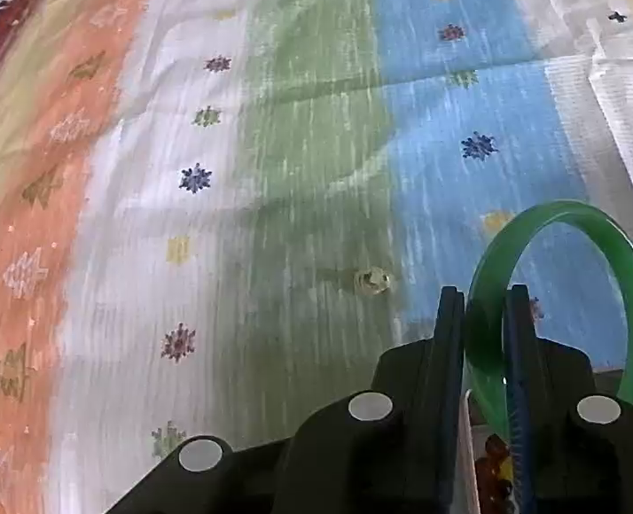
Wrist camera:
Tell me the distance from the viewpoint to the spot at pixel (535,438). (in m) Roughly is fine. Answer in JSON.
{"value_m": 0.07}
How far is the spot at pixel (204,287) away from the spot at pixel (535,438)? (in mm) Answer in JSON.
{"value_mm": 258}
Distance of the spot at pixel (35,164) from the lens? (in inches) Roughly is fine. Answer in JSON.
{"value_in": 16}
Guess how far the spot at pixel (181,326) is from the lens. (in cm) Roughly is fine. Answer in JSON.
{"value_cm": 30}
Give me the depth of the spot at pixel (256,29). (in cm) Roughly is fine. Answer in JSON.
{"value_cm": 43}
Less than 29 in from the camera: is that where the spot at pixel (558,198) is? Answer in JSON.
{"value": true}
